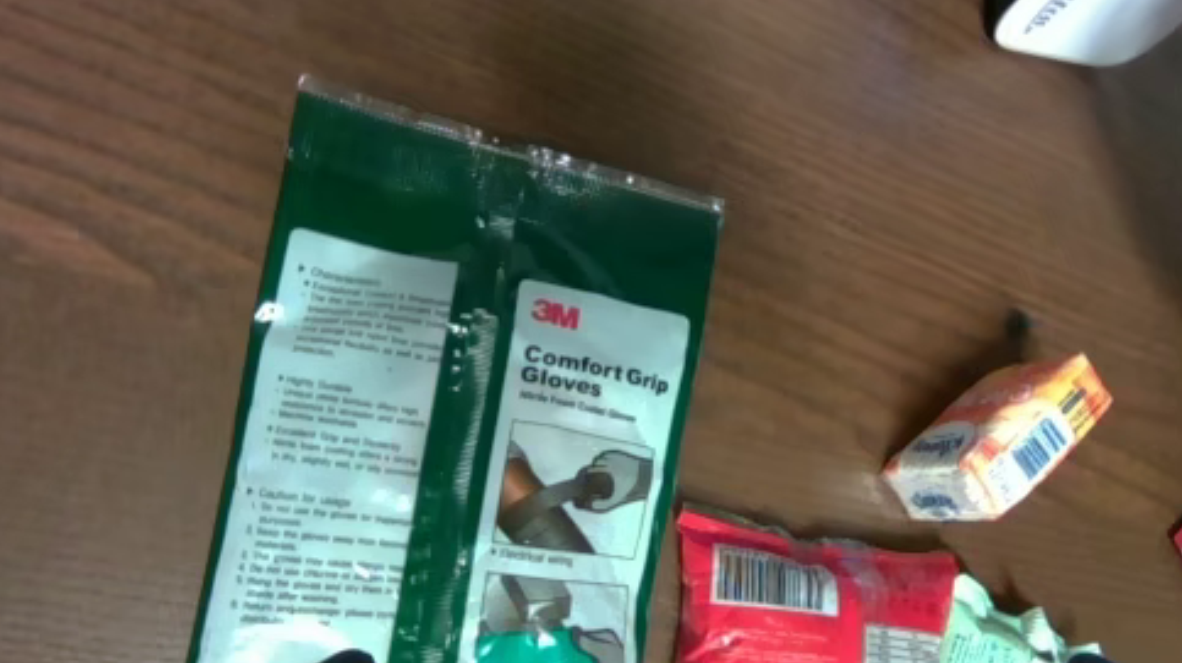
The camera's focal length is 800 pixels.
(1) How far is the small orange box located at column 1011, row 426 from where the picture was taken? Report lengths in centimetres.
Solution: 28.0 centimetres.
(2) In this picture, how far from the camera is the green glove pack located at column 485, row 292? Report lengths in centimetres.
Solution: 25.4 centimetres.
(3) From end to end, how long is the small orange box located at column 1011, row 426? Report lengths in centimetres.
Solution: 8.7 centimetres.
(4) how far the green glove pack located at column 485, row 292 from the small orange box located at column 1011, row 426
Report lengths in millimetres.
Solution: 185 millimetres.
